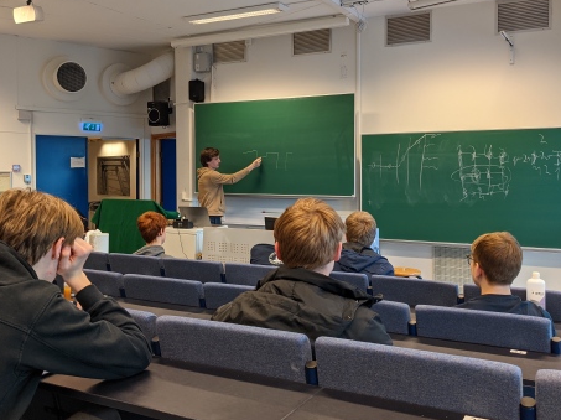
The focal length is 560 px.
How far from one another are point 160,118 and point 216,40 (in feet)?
5.73

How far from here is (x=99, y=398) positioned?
1475mm

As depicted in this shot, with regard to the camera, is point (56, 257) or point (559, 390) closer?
point (559, 390)

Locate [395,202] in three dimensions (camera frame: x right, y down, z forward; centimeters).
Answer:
(135, -9, 657)

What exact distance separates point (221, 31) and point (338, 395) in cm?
654

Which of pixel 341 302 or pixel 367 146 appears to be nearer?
pixel 341 302

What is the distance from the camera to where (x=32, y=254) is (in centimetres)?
154

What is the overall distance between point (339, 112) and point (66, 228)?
5.50 metres

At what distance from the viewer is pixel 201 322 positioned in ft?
5.96

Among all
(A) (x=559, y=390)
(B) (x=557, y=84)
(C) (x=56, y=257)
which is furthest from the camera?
(B) (x=557, y=84)

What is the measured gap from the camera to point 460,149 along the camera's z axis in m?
6.13

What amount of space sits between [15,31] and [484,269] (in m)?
7.03

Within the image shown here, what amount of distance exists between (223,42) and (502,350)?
6.33 meters

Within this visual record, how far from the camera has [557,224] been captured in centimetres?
571

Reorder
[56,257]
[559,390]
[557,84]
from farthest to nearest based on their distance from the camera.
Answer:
1. [557,84]
2. [56,257]
3. [559,390]

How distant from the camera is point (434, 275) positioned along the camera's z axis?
6538mm

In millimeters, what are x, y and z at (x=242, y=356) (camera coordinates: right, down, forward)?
(-118, 447, 1740)

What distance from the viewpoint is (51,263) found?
1604 mm

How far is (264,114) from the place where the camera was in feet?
24.0

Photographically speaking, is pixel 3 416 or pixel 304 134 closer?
pixel 3 416

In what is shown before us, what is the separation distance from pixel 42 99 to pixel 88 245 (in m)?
7.02

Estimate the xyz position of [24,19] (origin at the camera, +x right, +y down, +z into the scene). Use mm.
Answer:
(-2609, -1941, 5591)

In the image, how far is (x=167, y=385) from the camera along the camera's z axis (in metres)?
1.59
